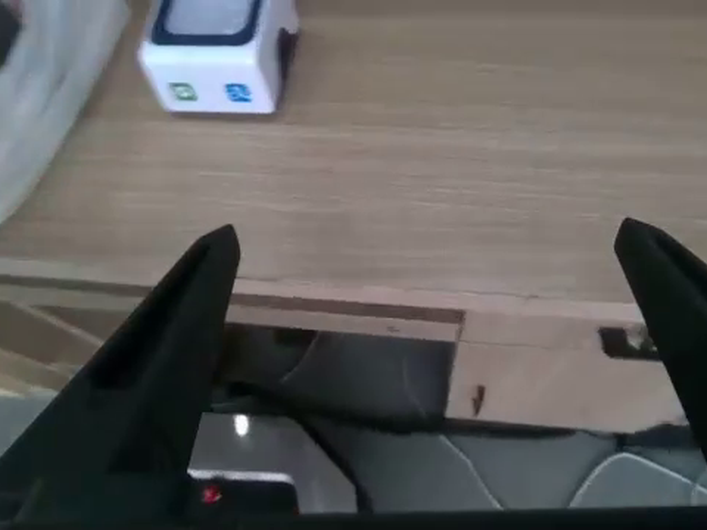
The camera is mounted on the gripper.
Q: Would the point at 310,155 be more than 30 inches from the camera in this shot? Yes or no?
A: No.
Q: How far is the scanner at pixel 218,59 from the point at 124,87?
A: 4.7 inches.
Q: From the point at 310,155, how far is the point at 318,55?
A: 4.3 inches.
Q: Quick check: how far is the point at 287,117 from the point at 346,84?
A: 2.2 inches.
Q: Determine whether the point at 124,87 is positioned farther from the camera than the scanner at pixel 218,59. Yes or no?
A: Yes.
